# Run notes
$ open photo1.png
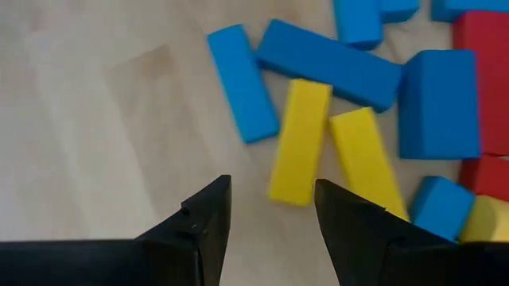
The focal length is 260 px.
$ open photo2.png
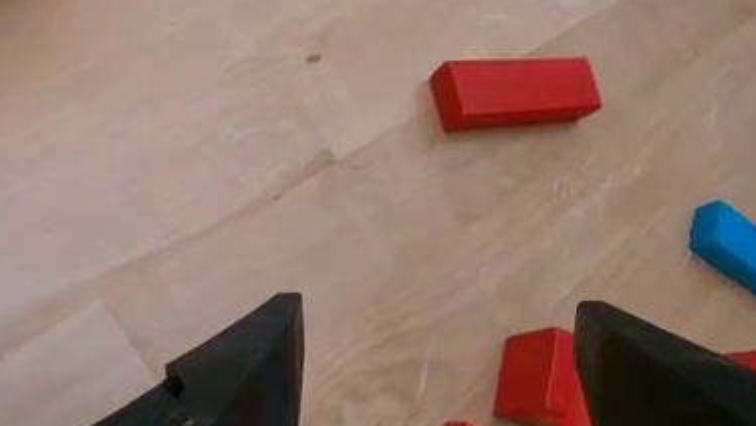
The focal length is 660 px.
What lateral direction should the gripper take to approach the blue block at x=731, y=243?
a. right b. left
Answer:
a. right
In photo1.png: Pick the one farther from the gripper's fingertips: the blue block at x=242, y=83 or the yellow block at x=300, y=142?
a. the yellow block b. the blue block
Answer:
b. the blue block
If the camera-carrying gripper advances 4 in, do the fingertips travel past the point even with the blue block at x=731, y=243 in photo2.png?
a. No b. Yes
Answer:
a. No
